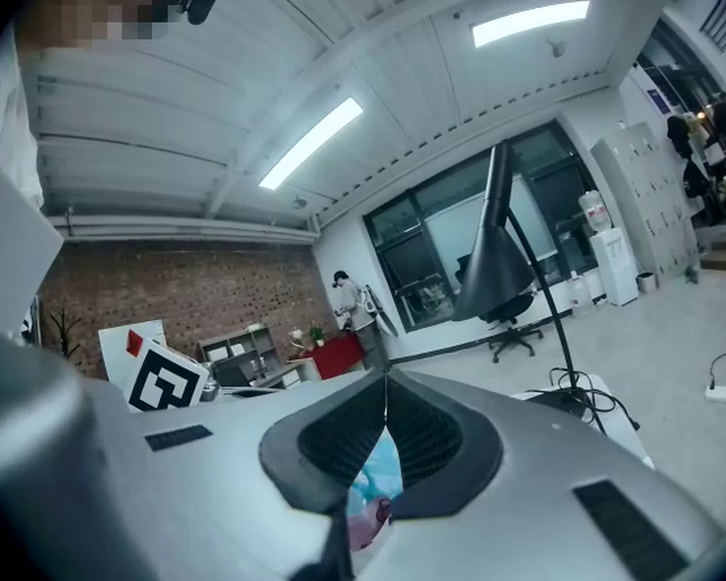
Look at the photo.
The distance from the camera to the spot at [308, 278] is eleven feet.
The spot at [281, 352] appears at a camera distance of eight feet.
The depth of the spot at [549, 362] is four feet.
